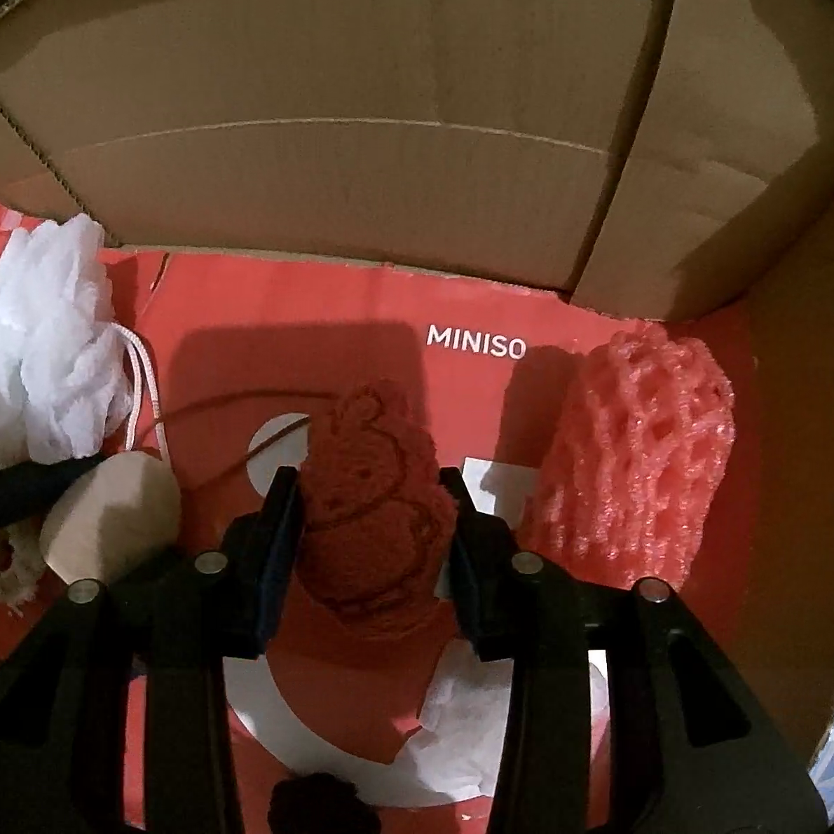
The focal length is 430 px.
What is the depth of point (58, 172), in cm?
13.8
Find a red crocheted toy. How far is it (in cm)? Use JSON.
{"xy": [373, 525], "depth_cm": 8.9}
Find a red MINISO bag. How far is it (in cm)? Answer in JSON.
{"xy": [472, 347], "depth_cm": 14.6}
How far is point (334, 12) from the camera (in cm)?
7.0
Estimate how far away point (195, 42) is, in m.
0.08
